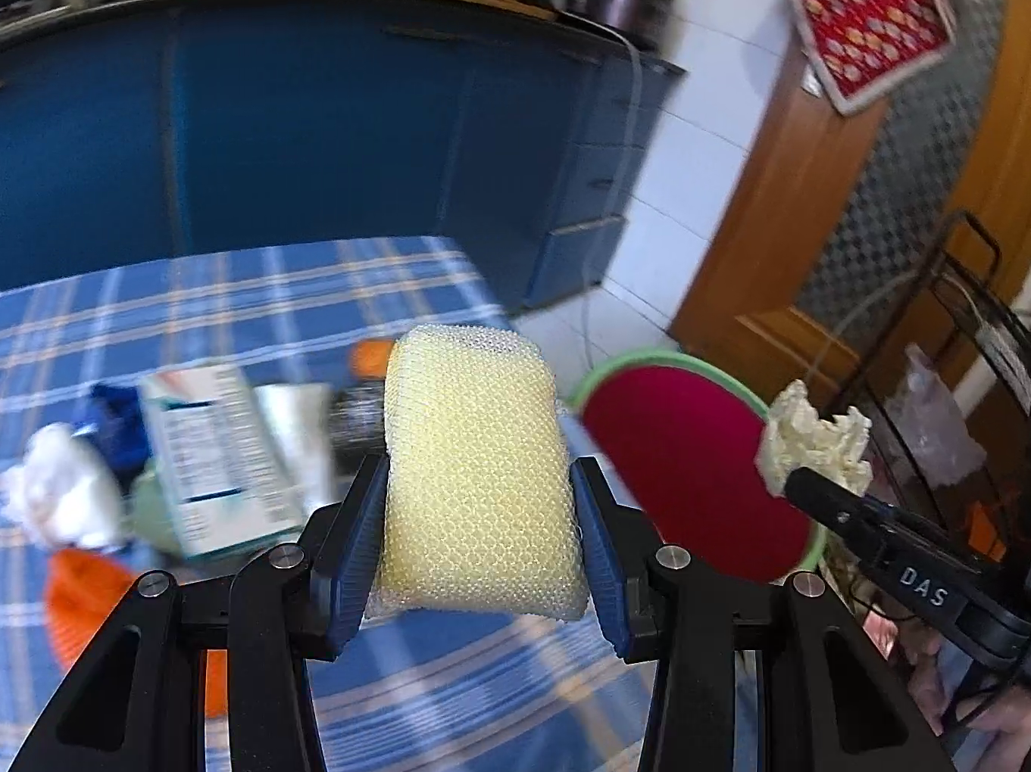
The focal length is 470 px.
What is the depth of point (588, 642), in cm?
18.7
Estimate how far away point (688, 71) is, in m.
1.075
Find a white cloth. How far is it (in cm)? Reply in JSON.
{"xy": [796, 437], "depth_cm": 18.2}
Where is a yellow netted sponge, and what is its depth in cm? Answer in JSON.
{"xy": [480, 509], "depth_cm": 10.0}
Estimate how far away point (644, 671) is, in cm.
17.6
